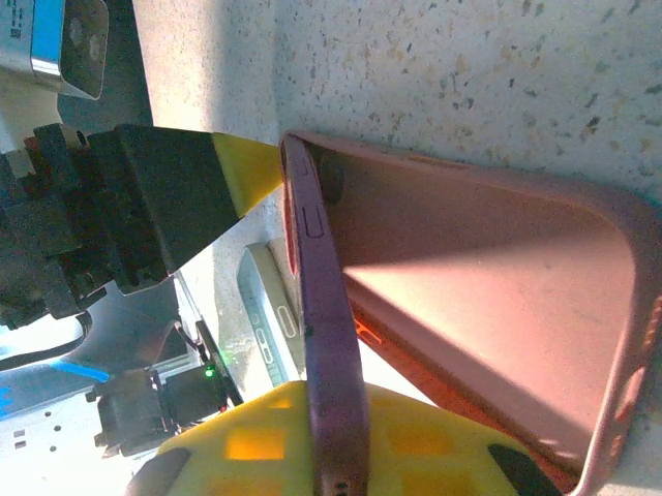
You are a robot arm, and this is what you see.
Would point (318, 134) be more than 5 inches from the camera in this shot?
Yes.
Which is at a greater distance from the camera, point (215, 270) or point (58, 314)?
point (215, 270)
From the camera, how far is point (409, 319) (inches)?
5.4
